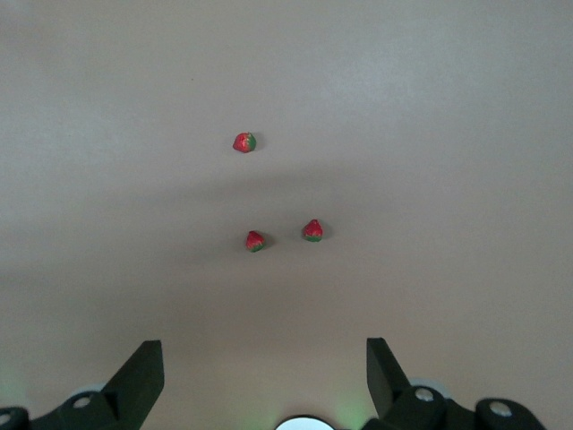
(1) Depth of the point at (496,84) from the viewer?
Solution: In camera coordinates, the point at (496,84) has a depth of 50.8 cm.
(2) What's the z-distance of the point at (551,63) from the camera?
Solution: From where the picture was taken, the point at (551,63) is about 49.3 cm away.
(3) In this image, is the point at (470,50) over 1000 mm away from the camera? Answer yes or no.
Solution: No.
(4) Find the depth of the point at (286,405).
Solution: The distance between the lens and the point at (286,405) is 70.7 cm.
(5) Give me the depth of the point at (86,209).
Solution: The z-distance from the camera to the point at (86,209) is 63.9 cm.
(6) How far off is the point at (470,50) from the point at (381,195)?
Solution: The straight-line distance between the point at (381,195) and the point at (470,50) is 24.6 cm.
